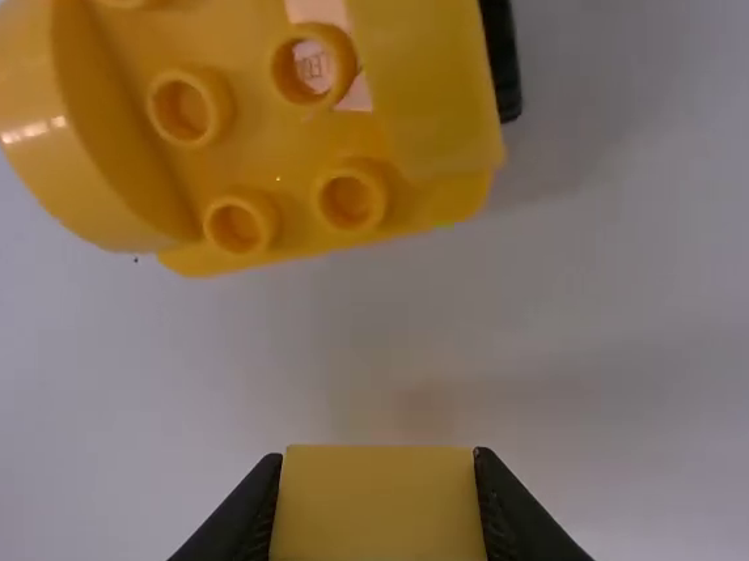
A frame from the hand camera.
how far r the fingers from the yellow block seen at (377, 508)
The distance from the fingertips to the yellow block seen at (377, 508) is 1.7 cm.
